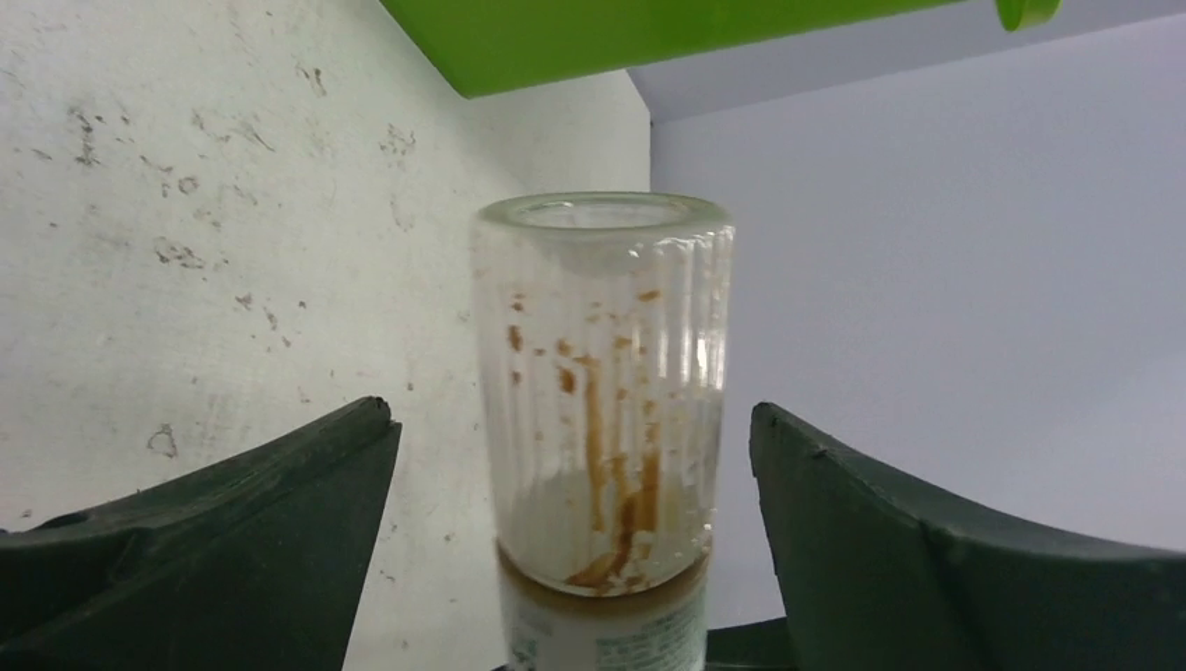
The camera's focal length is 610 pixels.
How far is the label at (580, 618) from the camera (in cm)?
14.0
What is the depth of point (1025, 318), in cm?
71.6
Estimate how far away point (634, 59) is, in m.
0.410
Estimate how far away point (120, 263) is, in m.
0.237
